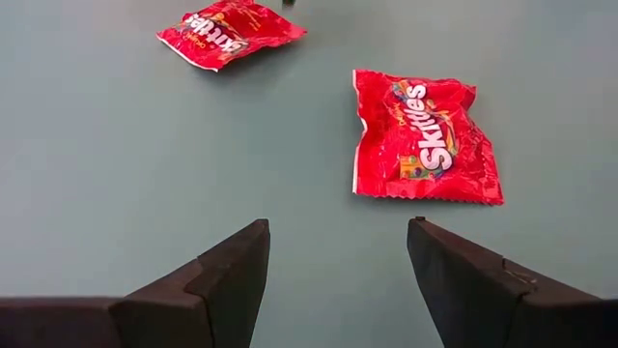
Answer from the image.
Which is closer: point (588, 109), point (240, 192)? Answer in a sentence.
Pretty sure it's point (240, 192).
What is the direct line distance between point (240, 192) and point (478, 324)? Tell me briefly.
Close to 0.105 m.
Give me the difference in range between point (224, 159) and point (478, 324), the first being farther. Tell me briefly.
Around 0.085 m deeper.
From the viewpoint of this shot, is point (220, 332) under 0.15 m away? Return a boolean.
true
